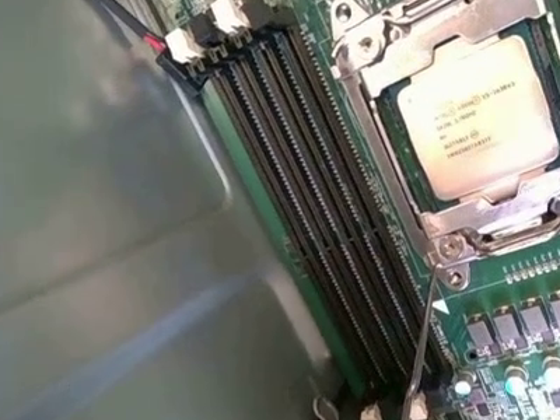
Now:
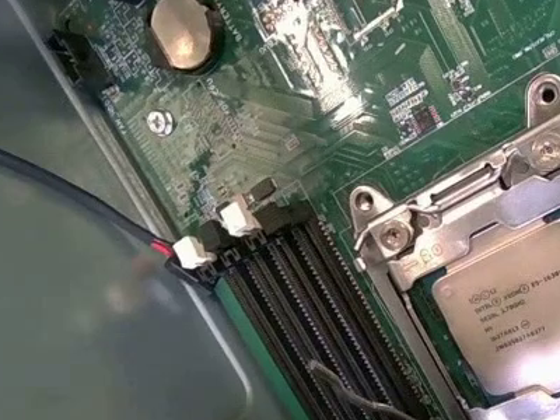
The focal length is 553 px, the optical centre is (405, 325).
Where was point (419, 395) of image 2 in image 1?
[379, 205]
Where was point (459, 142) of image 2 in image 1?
out of view
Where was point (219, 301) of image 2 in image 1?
[204, 105]
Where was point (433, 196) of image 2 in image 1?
[404, 7]
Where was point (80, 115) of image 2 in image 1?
out of view
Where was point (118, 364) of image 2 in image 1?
[114, 134]
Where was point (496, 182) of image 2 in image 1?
out of view
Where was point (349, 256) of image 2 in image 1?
[326, 66]
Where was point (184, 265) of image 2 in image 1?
[174, 58]
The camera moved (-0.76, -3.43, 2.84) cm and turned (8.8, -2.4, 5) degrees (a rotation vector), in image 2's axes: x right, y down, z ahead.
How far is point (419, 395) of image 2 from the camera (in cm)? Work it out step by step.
In image 1: (379, 205)
Lens distortion: small
With the camera's turn undone = (379, 205) rotated by (-8.8, 2.4, -5) degrees = (396, 293)
Disparity in y = 293 - 395 = -102 px
Pixels from centre = 293 - 325 = -32 px
Depth = (focal length * move down - pixels from centre * move ahead) / disparity = (553 * (-3.43) - (-32) * 2.84) / (-102) = (-1896.79 - (-90.88)) / (-102) = -1805.91 / (-102) = 17.7 cm
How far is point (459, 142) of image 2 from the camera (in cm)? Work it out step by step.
In image 1: out of view, so can't triangulate
Estimated depth ~ 14.8 cm
